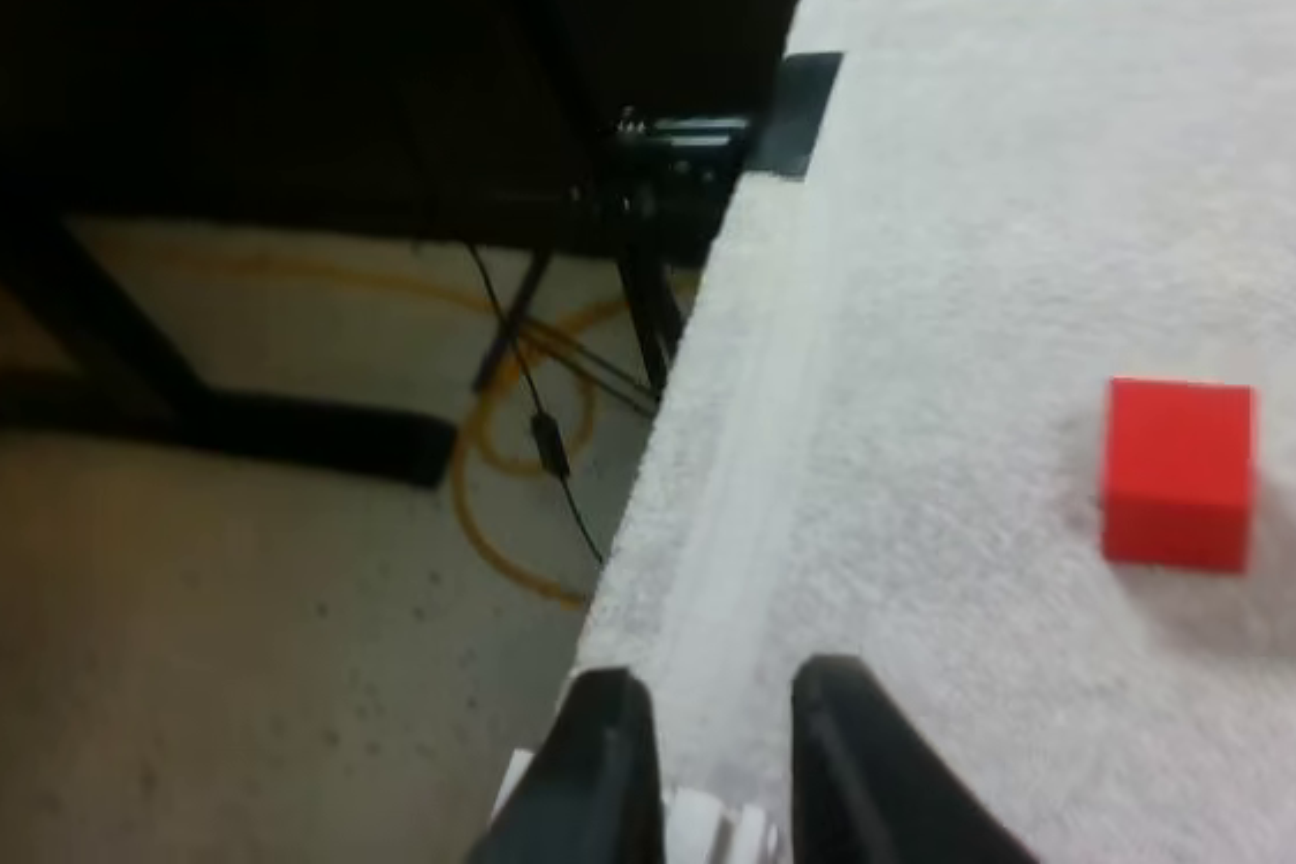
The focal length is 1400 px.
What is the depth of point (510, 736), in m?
1.217
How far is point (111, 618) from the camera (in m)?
1.409
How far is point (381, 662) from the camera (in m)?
1.297
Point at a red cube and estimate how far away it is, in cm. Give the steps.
Location: (1179, 438)
Opposite edges: (1172, 563), (1185, 384)
Size in pixels = sqrt((1185 - 1172)**2 + (563 - 384)**2) = 179 px
True size ~ 5.1 cm
Distance from the camera = focal length * true size / size in pixels = 1400 * 5.1 / 179 = 39.9 cm
